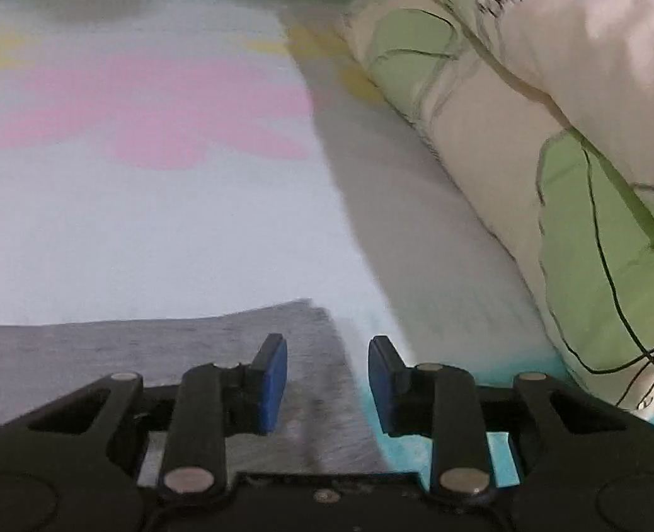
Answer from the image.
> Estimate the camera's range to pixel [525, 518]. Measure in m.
0.049
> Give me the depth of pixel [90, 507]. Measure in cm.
4.9
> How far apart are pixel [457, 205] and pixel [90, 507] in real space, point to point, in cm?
36.6
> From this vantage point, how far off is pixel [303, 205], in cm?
34.4
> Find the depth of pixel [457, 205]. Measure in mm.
379
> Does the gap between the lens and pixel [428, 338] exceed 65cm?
no
